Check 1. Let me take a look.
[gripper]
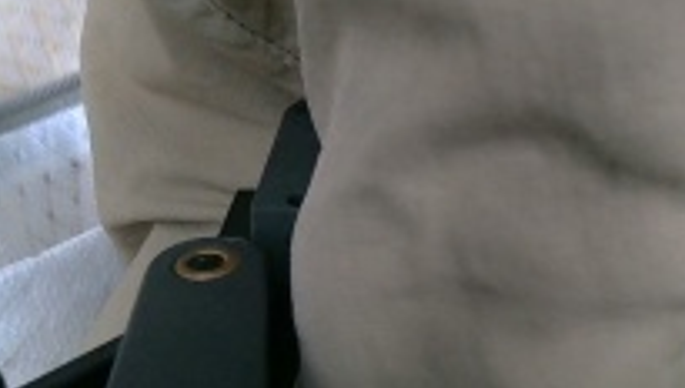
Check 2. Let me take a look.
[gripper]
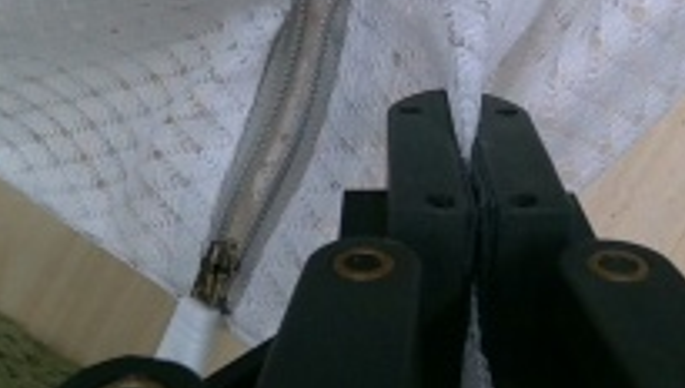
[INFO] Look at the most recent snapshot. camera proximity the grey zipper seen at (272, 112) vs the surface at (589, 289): The surface at (589, 289)
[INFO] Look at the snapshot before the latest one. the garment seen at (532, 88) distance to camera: 2 inches
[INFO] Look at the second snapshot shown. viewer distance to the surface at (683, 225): 8 inches
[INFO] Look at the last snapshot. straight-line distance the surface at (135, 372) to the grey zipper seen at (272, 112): 5 inches
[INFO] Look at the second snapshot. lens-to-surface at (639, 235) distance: 8 inches
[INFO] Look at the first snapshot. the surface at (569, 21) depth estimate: 2 inches
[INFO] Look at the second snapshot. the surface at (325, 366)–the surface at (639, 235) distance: 7 inches
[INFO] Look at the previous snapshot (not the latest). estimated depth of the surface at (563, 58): 2 inches
